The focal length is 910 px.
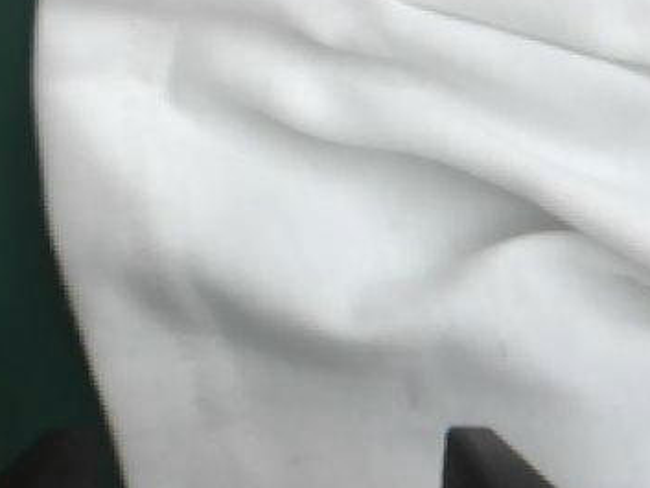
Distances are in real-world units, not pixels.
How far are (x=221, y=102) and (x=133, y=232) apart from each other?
0.083 ft

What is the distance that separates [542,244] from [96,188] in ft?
0.243

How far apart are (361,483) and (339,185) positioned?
0.167 ft

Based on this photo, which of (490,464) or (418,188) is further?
(418,188)

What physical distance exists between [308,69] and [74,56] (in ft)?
0.122

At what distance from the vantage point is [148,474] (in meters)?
0.150

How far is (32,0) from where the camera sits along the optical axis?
0.464ft

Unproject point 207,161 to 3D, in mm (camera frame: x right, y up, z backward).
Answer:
(-19, 13, -146)

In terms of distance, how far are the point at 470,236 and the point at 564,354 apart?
0.026 m

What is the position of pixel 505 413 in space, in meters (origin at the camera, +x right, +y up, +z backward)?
(0.030, -0.029, -0.157)

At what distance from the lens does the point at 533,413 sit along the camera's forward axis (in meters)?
0.157

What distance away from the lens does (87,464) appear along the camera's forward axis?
0.108 m

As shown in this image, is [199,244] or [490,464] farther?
[199,244]

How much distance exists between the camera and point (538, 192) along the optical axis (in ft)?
0.506

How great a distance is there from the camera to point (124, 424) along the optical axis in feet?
0.489

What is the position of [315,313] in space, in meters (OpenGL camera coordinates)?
(-0.002, -0.012, -0.152)

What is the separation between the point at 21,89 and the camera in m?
0.143

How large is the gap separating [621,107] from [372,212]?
0.045 metres

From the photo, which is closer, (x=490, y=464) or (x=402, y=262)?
(x=490, y=464)

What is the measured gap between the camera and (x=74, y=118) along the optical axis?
0.142 m

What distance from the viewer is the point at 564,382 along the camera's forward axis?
0.157 meters
